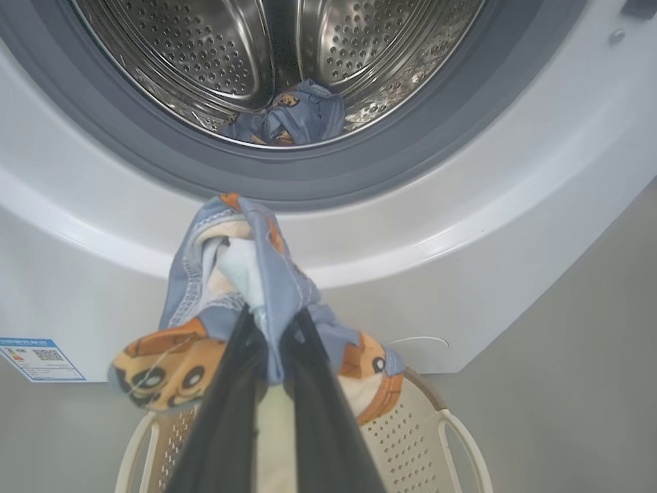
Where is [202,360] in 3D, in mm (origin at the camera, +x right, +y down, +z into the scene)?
(-36, 33, 92)

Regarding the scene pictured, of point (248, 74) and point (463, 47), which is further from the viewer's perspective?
point (248, 74)

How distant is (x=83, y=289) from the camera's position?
10.44 inches

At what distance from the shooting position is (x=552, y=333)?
2.081ft

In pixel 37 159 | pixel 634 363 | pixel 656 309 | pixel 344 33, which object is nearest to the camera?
pixel 37 159

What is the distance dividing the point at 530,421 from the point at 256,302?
0.575 meters

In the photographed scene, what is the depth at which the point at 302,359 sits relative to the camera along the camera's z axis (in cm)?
7.5

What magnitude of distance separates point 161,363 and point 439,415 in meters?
0.330

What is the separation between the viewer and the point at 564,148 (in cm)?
26.4

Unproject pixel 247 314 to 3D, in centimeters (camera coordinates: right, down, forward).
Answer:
(-2.1, 1.8, 8.5)

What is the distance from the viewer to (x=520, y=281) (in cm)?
35.7

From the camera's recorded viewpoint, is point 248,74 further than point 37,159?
Yes

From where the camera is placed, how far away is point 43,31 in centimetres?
16.1

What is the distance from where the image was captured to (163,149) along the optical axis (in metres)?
0.221

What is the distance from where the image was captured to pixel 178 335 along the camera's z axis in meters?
0.088

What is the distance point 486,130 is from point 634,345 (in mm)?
646

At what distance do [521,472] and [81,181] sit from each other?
23.42 inches

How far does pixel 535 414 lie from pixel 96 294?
23.61 inches

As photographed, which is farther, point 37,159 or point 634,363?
point 634,363

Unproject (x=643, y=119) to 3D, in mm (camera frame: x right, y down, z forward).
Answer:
(208, -84, 244)

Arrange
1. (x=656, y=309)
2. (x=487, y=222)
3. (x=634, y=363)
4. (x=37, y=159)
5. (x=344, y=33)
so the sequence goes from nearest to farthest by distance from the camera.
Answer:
(x=37, y=159) → (x=487, y=222) → (x=344, y=33) → (x=634, y=363) → (x=656, y=309)

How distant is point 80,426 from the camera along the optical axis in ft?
1.207

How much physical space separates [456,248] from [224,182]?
0.202 m
